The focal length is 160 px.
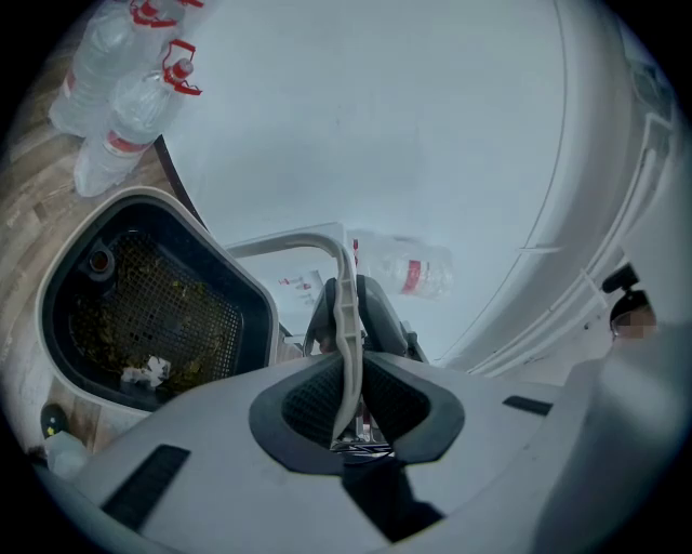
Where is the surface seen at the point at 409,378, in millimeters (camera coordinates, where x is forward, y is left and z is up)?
(71, -31, -51)

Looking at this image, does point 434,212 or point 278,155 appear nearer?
point 278,155

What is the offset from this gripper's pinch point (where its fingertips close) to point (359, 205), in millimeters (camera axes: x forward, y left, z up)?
(590, -47, 378)

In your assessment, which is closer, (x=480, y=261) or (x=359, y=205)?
(x=359, y=205)

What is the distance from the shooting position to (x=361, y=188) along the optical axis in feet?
2.120

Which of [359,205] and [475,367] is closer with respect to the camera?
[359,205]

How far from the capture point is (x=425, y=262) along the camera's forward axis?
679 millimetres

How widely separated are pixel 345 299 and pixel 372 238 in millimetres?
695

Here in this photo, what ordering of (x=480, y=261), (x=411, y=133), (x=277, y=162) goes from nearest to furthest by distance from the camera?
(x=411, y=133) < (x=277, y=162) < (x=480, y=261)

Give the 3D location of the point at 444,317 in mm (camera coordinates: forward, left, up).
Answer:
(1436, -956, -399)

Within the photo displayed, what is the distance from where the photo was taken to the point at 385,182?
0.620 metres

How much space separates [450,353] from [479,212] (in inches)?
104.02

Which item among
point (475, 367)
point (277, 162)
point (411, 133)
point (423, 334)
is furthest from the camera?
point (475, 367)

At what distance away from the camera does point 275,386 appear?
0.064m

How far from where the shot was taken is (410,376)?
7.3 centimetres

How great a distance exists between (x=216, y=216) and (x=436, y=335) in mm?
2297

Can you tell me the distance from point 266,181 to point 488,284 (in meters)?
1.625

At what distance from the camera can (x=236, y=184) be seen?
61.0 centimetres

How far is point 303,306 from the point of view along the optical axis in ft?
2.577

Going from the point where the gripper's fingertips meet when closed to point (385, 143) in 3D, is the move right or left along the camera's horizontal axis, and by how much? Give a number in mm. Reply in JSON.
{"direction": "right", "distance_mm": 137}

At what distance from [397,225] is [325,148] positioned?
1.535 ft

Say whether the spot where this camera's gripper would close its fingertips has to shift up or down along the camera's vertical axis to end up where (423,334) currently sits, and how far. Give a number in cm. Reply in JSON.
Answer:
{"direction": "down", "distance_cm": 60.8}

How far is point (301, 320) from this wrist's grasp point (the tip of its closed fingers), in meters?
1.389

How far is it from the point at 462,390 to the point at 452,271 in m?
0.775

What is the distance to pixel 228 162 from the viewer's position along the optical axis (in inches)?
21.01

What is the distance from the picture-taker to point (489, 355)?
2092 mm

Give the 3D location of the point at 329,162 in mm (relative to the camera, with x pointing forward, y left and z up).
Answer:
(569, 71, 453)
